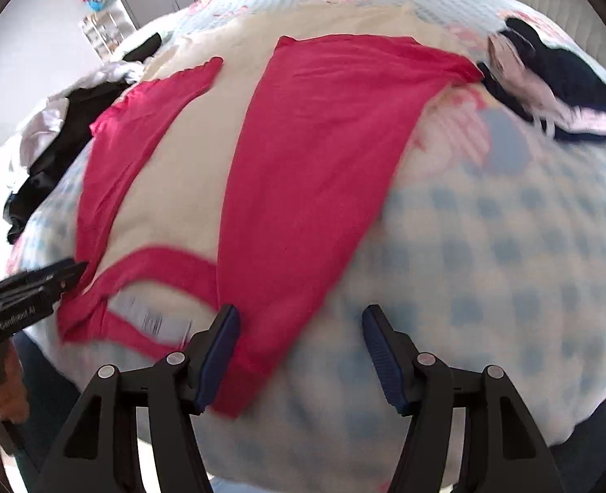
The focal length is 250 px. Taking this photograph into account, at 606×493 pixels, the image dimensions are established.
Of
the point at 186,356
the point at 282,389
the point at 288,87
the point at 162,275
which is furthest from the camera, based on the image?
the point at 288,87

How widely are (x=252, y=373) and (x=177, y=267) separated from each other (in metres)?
0.078

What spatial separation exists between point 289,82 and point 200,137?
9.2cm

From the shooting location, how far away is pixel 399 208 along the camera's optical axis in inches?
5.16

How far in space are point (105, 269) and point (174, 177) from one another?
0.305 ft

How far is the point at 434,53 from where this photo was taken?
18.4cm

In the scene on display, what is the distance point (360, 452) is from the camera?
85mm

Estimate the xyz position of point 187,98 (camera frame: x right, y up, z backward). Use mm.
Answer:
(-136, 175, -238)

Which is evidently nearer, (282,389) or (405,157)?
(282,389)

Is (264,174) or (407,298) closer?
(407,298)

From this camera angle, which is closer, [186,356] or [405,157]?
[186,356]

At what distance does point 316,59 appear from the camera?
20.4 centimetres

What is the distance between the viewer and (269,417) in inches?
3.92

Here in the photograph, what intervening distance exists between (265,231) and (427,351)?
3.98 inches

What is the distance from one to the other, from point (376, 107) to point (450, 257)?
0.119 m

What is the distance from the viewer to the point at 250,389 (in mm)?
106

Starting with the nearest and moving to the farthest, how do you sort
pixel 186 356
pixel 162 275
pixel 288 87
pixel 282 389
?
pixel 186 356
pixel 282 389
pixel 162 275
pixel 288 87

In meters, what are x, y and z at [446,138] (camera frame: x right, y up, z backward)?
(0.102, 0.077, -0.147)

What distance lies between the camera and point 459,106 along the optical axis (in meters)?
0.159

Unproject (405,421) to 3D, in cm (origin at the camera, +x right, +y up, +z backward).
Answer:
(4.7, -7.9, -8.7)

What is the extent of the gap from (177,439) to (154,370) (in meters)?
0.030

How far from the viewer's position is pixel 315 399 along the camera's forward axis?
100 millimetres

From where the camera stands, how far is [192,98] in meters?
0.240
